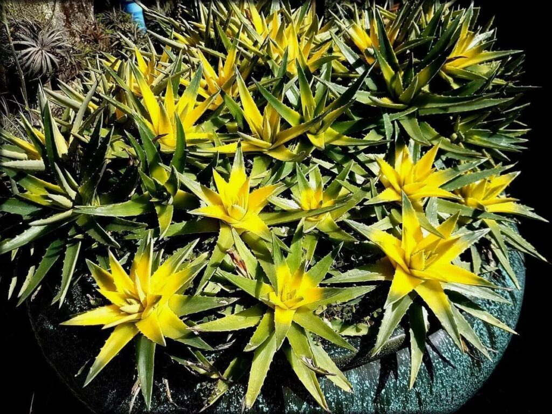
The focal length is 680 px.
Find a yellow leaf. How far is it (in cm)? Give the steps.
Location: (111, 349)
Endpoints: (84, 386), (131, 324)
Size in pixels = √((131 - 84)² + (386 - 324)²) = 78 px
Real size ≈ 11.0 cm
Depth = focal length × real size / size in pixels = 680 × 11.0 / 78 = 95.9 cm
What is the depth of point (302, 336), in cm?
99.9
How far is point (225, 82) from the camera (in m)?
1.226
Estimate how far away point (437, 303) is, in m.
1.025
